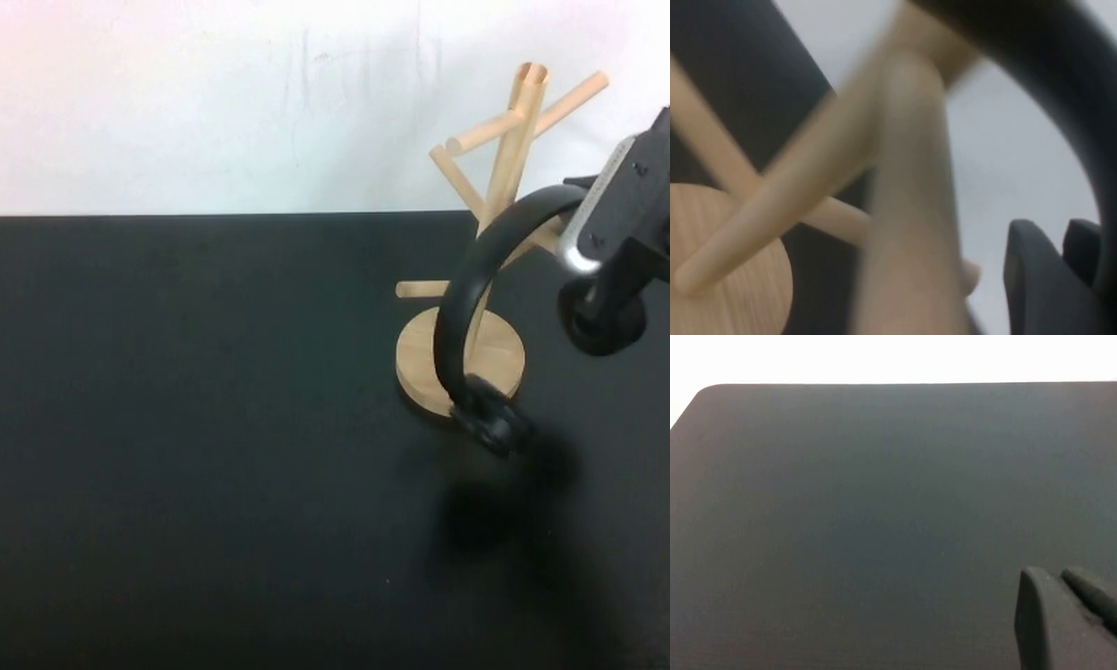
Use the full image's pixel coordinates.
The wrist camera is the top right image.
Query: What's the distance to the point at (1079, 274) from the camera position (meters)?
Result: Close to 0.090 meters.
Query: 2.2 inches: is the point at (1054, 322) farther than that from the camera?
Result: Yes
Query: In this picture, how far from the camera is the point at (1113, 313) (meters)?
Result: About 0.077 meters from the camera.
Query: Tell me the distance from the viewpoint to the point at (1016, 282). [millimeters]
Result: I'd say 111 millimeters.
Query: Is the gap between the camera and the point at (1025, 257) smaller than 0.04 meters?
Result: No
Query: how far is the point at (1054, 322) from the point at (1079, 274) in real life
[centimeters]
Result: It comes to 2.1 centimeters.
